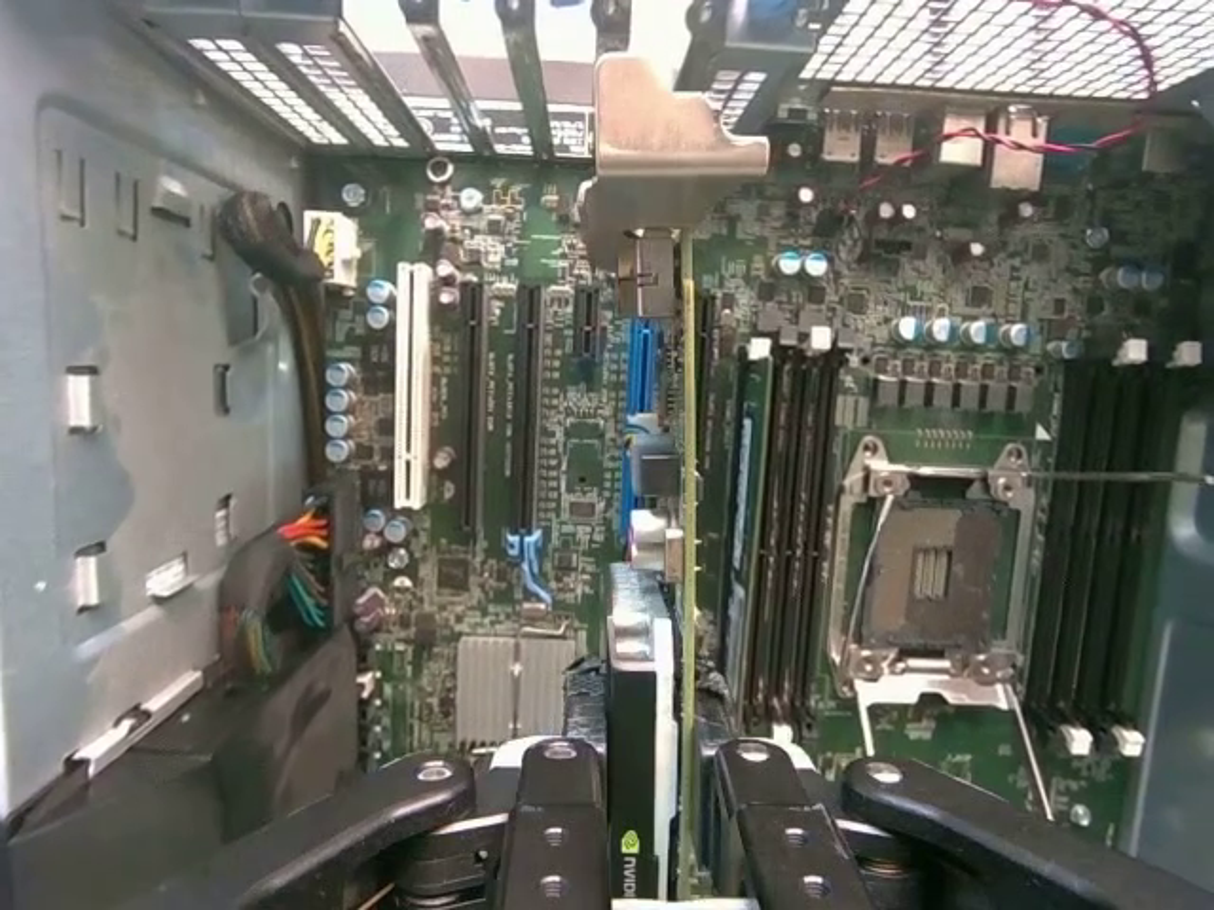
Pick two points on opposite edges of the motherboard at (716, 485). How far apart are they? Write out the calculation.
Actual span ≈ 30.7 cm
Edges: (360, 480), (1166, 493)
Apparent span = √((1166 - 360)² + (493 - 480)²) = 806 px
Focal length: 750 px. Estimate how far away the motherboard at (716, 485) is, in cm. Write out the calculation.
Depth = focal length · actual span / apparent span = 750 · 30.7 / 806 = 28.6 cm
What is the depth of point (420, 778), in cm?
9.6
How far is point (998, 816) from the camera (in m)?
0.09
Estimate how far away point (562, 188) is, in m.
0.27
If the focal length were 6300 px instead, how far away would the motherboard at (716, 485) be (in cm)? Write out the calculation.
Depth = focal length · actual span / apparent span = 6300 · 30.7 / 806 = 240.0 cm
